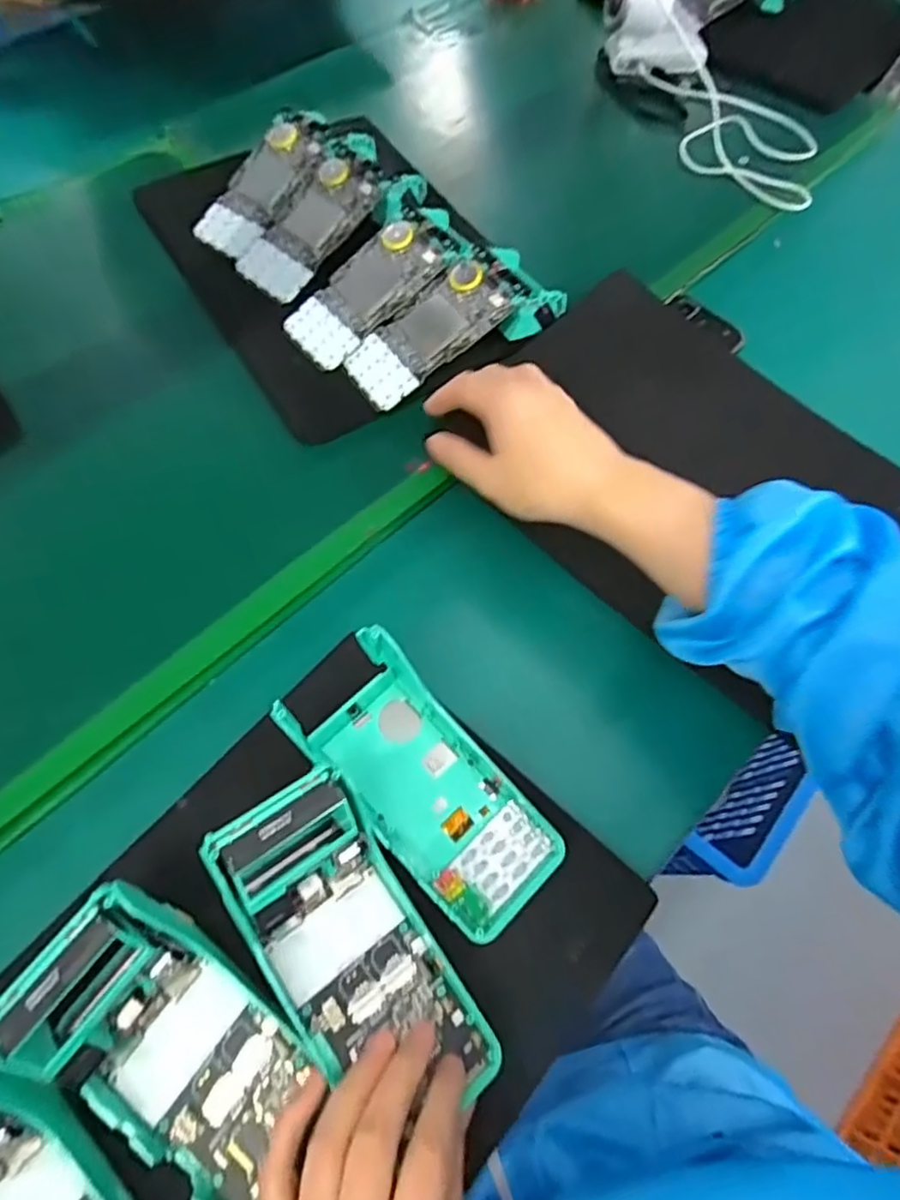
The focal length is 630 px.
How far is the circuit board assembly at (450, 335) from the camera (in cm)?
48.5
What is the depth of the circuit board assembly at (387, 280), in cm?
50.1
